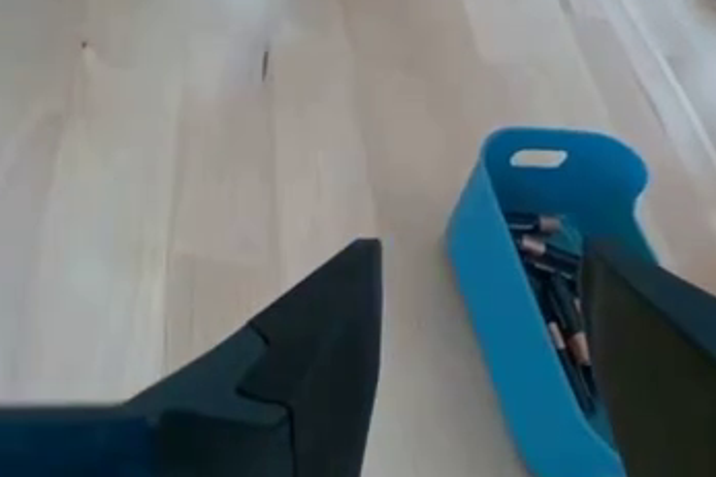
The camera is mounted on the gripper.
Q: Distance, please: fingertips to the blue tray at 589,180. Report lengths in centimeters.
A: approx. 25.0 centimeters
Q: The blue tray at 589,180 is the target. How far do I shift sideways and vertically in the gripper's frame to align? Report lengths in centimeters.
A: right by 7.3 centimeters, then down by 7.7 centimeters
